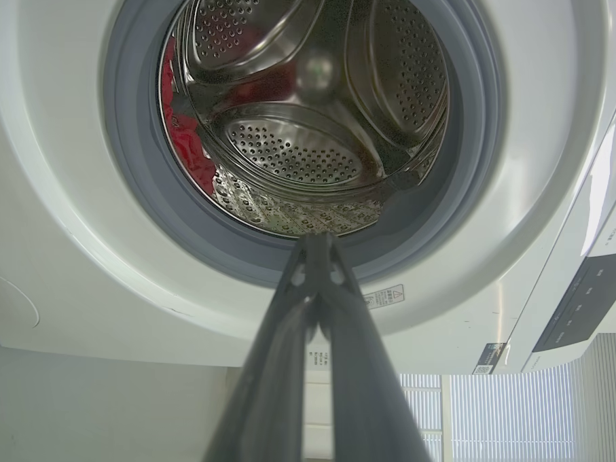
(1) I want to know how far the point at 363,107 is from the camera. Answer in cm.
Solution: Maybe 64 centimeters.
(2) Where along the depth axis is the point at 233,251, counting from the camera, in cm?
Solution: Approximately 39 centimeters.
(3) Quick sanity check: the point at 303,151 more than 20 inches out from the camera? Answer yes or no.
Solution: Yes
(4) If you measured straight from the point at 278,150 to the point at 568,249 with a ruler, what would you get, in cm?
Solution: Close to 55 centimeters.
